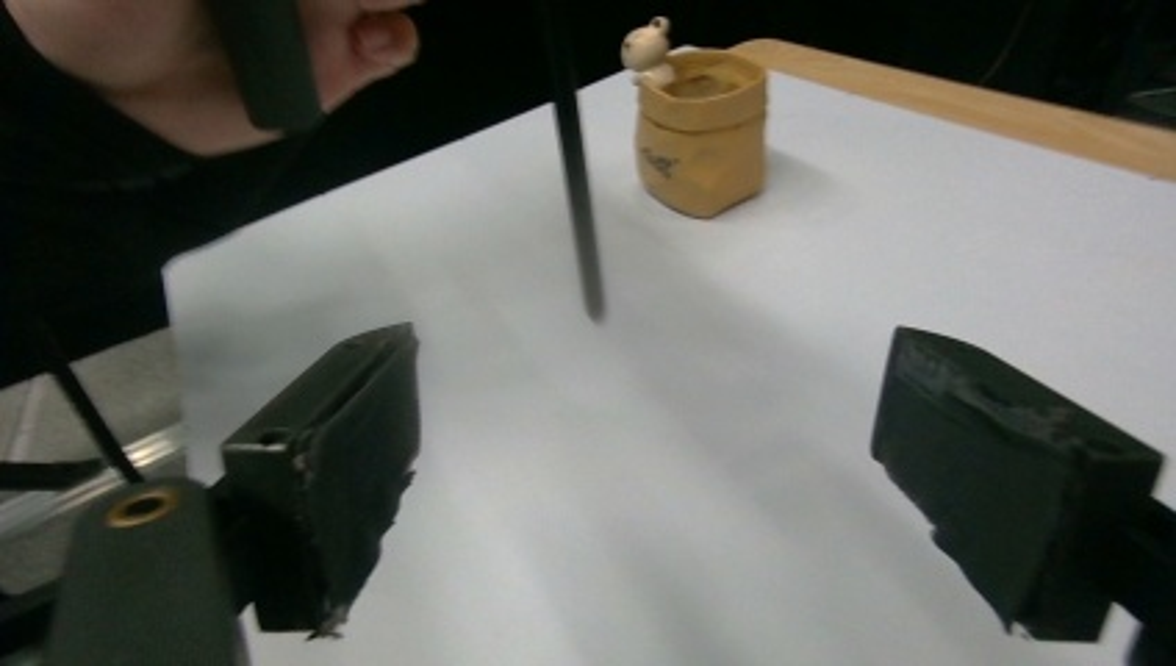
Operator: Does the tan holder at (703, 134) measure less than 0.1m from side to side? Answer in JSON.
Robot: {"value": true}
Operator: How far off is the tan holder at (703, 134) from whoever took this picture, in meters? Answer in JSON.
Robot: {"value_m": 0.332}
